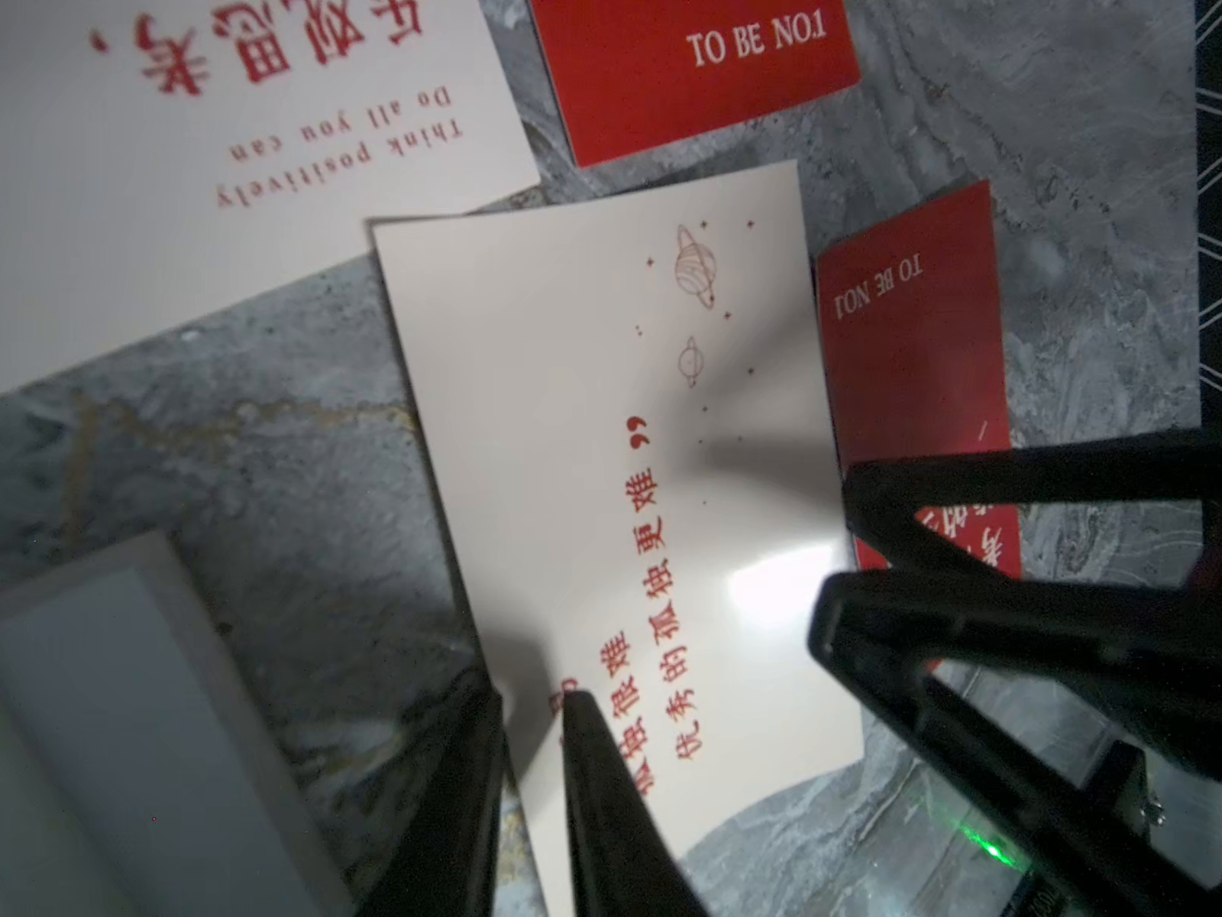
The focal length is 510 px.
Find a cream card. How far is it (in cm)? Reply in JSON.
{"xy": [611, 329], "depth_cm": 10.4}
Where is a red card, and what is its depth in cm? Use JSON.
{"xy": [662, 71], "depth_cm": 10.6}
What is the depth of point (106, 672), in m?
0.07
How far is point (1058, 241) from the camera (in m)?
0.20
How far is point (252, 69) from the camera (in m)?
0.07
